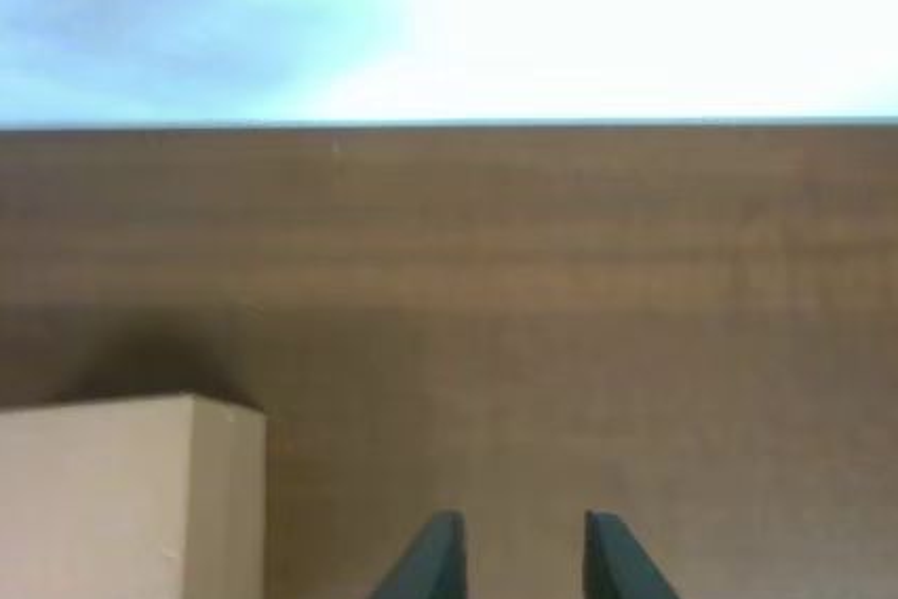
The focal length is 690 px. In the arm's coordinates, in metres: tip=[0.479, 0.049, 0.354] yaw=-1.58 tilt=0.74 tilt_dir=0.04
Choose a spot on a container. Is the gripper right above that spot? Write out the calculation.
Container: at (60, 530)
Where the gripper would land: (552, 518)
Error right in the picture ≈ -0.252 m
Error up in the picture ≈ -0.008 m
Picture right, in the arm's axes = (cos(yaw), sin(yaw)) = (cos(-1.58), sin(-1.58)) = (-0.009, -1.000)
Picture up, in the arm's axes = (-sin(yaw), cos(yaw)) = (1.000, -0.009)
Move = error right · picture right + error up · picture up = -0.252 · (-0.009, -1.000) + (-0.008) · (1.000, -0.009) = (-0.006, 0.252) m
New position = tip + move = (0.479, 0.049) + (-0.006, 0.252) = (0.473, 0.301) m
Distance to move = √((-0.006)² + 0.252²) = 0.252 m
Lined up (within 0.02 m)? 0.252 ≥ 0.02, so no
